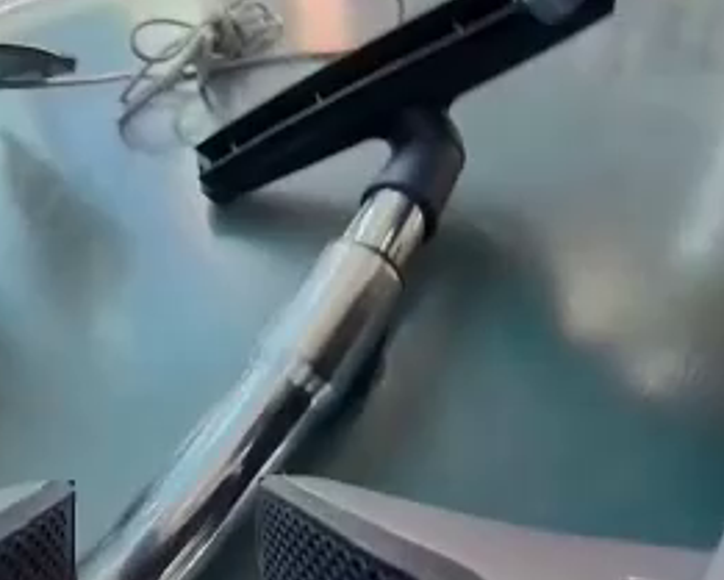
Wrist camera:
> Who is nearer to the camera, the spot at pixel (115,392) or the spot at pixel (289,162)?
the spot at pixel (115,392)
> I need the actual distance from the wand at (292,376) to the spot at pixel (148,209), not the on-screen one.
17.5cm
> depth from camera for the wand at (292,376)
15.4cm
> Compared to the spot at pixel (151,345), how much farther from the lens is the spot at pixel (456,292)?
4.6cm
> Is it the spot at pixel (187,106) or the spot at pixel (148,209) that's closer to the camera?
the spot at pixel (148,209)
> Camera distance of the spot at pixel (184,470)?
13.1cm
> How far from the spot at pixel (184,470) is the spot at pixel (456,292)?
16.2cm
